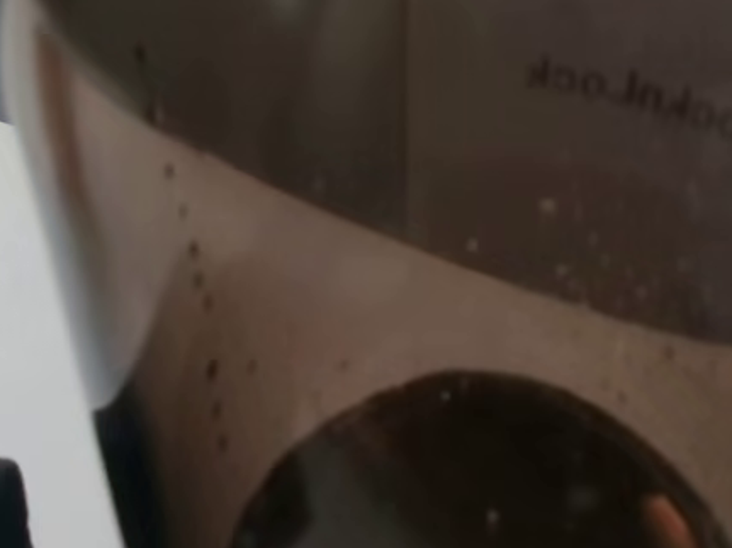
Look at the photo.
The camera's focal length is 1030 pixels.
How much is the distance from the surface at 5,399 to the surface at 101,514, in mm?
The actual distance between the surface at 5,399 and the surface at 101,514 is close to 40 mm.

Is the gap between the camera and the surface at 58,536 smaller than 100 mm? Write 1 for yes and 0 for no.
0

Tell me if the surface at 5,399 is nearer to the camera than 130 mm. Write 1 for yes and 0 for no.
0

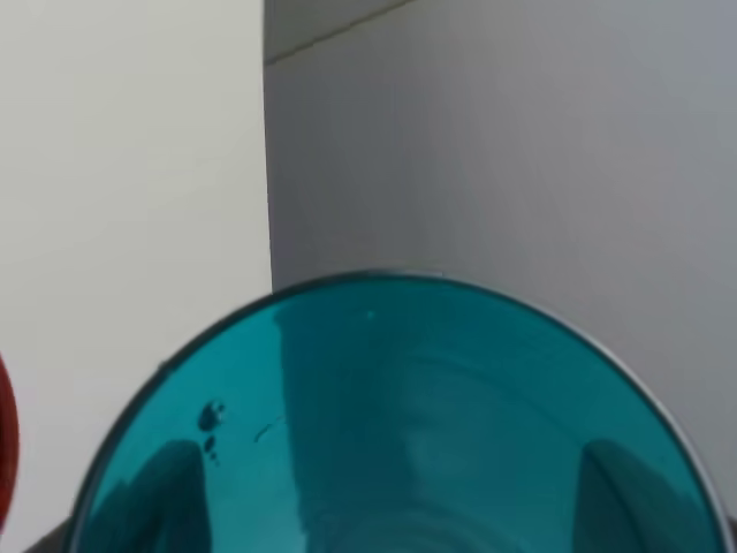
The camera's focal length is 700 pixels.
How much is the distance from the surface at 466,160 to the surface at 715,69, in mm?
The actual distance between the surface at 466,160 and the surface at 715,69 is close to 140 mm.

Is the gap between the camera and the surface at 466,160 smaller than 600 mm? Write 1 for yes and 0 for no.
1

Tell me if the surface at 715,69 is nearer to the camera than 100 mm. Write 1 for yes and 0 for no.
0

